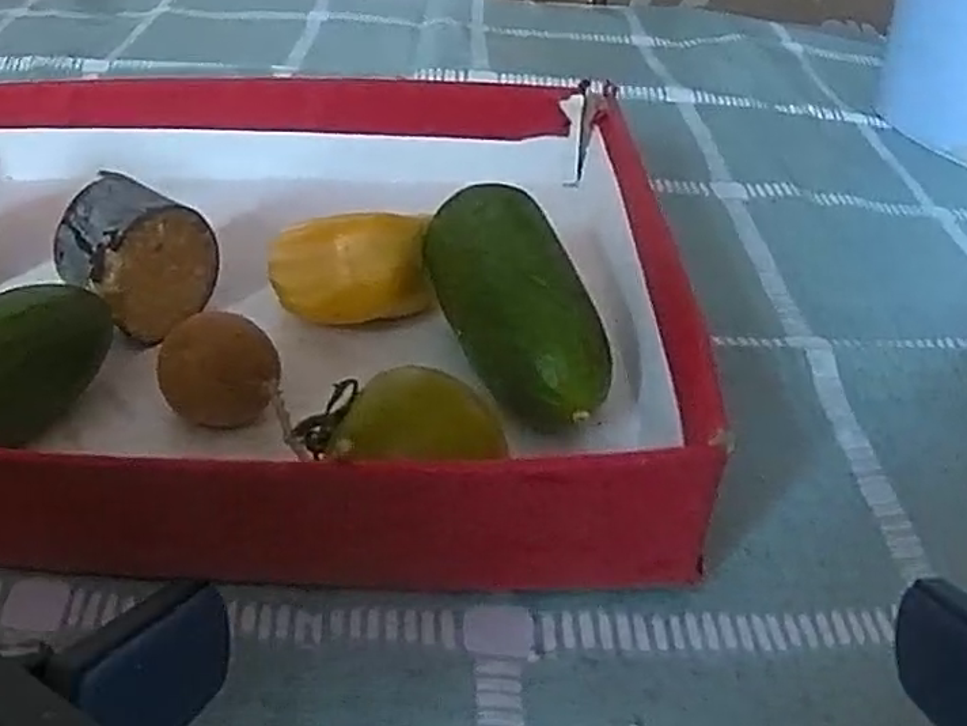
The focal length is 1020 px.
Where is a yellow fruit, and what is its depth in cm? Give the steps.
Position in the image: (338, 267)
Edges: (269, 277), (422, 262)
Apparent span = sqrt((422 - 269)**2 + (277 - 262)**2) = 154 px
Real span ~ 3.9 cm
Depth = focal length * real span / apparent span = 1020 * 3.9 / 154 = 25.8 cm
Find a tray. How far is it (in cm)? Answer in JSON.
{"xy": [120, 494], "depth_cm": 16.0}
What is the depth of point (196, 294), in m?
0.24
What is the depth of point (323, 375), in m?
0.24
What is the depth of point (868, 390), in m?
0.27
